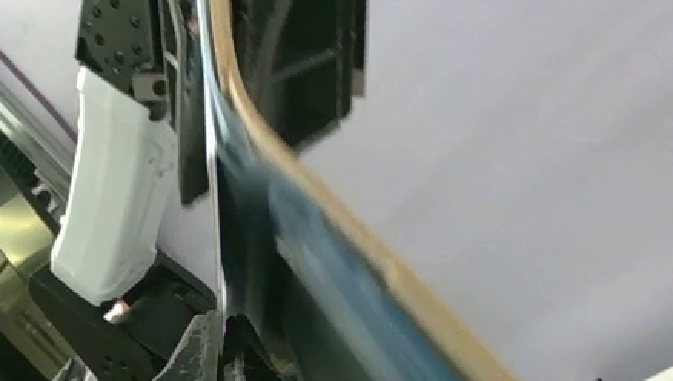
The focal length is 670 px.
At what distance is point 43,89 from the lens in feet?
2.592

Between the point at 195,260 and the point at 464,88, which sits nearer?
the point at 464,88

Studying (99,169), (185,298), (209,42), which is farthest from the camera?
(185,298)

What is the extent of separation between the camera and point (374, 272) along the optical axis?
0.098 meters

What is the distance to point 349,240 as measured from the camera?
0.327ft

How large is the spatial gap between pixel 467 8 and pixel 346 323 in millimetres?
576

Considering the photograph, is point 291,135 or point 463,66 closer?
point 291,135

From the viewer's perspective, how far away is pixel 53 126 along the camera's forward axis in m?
0.795

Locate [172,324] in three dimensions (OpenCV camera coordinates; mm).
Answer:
(-117, 96, 459)

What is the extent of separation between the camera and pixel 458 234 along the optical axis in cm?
71.3

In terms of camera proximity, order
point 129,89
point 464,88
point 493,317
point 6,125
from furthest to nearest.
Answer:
point 6,125 → point 493,317 → point 464,88 → point 129,89

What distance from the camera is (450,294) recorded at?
737 mm

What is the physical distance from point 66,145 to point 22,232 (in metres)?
0.126

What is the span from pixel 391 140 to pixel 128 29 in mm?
422

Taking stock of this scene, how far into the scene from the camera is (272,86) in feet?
0.631

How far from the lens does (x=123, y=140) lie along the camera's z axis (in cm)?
35.2

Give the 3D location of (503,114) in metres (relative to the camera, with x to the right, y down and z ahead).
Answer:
(0.152, -0.069, 0.664)

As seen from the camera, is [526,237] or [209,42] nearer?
[209,42]

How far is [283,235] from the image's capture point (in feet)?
0.367

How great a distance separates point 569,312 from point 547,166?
0.157m

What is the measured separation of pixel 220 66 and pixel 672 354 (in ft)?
2.303

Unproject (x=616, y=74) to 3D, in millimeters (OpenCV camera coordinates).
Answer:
(239, -98, 632)

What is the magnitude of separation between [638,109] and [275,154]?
0.600 meters
